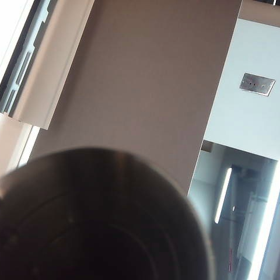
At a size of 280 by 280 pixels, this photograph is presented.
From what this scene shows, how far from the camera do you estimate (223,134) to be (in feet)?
7.26

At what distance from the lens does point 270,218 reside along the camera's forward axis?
3.21 m

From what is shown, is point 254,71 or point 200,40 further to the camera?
point 254,71

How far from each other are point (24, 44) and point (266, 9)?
1966 mm

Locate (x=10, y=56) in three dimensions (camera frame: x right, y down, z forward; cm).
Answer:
(-21.1, -13.6, 43.1)

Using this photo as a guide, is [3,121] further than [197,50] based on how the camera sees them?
No

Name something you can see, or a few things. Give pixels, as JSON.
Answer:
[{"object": "jigger", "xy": [85, 227]}]

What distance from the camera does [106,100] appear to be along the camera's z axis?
1.766 ft

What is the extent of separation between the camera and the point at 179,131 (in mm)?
514

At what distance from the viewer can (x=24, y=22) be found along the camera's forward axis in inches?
17.31

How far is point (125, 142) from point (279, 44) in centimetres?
182.9

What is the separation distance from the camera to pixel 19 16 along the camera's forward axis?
16.74 inches

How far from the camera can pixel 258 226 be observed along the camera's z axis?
10.922ft

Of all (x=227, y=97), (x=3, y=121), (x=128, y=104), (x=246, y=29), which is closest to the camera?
(x=3, y=121)

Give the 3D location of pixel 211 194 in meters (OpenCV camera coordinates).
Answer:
(0.996, 0.747, 3.703)

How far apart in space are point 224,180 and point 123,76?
3.37 meters

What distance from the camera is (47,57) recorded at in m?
0.52

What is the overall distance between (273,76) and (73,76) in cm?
181.0
